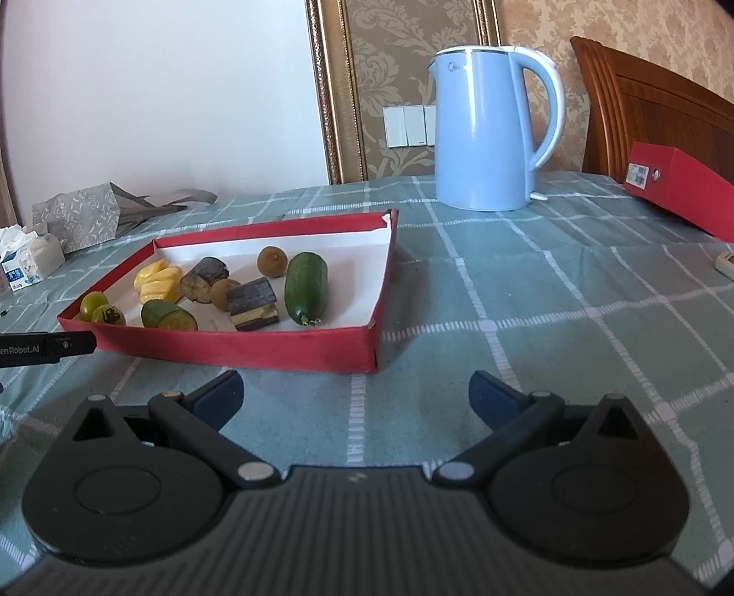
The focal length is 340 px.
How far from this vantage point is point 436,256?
326 mm

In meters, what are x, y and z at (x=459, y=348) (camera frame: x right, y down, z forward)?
(0.065, 0.036, 0.208)

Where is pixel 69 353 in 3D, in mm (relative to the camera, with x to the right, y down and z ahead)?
(-216, 47, 185)

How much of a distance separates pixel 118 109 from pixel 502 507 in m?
1.102

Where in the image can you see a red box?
(679,188)

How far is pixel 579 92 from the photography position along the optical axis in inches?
24.72

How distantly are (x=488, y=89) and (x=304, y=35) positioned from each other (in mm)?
521

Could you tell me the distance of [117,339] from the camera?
22.5cm

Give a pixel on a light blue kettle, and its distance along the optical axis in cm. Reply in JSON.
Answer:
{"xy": [489, 129], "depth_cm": 38.8}

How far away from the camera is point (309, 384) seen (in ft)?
0.642

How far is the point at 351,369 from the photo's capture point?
0.643ft

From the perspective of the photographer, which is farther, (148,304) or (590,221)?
(590,221)

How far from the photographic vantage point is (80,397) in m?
0.191

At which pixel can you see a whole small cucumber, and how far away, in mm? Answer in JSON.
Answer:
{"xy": [306, 281], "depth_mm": 244}

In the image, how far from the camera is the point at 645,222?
35.5 centimetres

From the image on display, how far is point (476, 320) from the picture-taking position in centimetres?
23.0

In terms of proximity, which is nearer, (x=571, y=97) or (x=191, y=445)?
(x=191, y=445)

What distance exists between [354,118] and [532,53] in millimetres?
413

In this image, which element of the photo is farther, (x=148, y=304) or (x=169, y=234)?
(x=169, y=234)

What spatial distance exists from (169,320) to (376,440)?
0.164m
